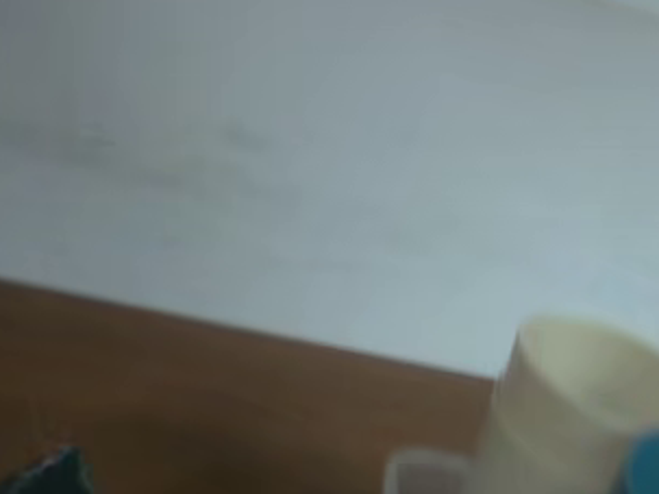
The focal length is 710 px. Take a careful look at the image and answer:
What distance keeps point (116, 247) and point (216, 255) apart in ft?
0.263

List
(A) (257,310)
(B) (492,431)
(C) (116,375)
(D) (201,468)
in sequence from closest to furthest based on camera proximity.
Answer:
(B) (492,431)
(D) (201,468)
(C) (116,375)
(A) (257,310)

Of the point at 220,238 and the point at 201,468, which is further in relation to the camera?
the point at 220,238

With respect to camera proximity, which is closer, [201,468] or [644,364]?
[644,364]

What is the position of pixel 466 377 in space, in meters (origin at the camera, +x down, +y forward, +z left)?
(0.123, 0.658, -0.130)

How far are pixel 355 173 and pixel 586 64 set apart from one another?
0.695 ft

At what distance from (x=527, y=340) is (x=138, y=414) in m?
0.312

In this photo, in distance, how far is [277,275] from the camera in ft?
2.070

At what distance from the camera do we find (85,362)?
0.554 meters

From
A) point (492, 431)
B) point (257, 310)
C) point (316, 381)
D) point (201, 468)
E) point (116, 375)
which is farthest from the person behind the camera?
point (257, 310)

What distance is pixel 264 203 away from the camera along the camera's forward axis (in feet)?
1.987

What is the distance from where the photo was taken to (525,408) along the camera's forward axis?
0.275 m

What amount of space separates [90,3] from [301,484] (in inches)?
14.79

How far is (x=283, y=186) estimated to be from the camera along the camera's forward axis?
59.9 centimetres

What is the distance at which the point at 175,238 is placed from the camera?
24.33 inches

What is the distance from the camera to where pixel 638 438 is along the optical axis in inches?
9.37

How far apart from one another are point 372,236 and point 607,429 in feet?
1.251

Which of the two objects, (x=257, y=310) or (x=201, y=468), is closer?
(x=201, y=468)

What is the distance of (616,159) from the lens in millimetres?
587

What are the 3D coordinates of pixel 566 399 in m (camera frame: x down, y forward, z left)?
(0.058, 0.257, -0.089)

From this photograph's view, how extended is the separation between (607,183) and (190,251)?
0.366 m

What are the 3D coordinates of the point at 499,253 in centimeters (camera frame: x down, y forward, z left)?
(0.6, 62.3, -15.3)

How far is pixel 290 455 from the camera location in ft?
1.663
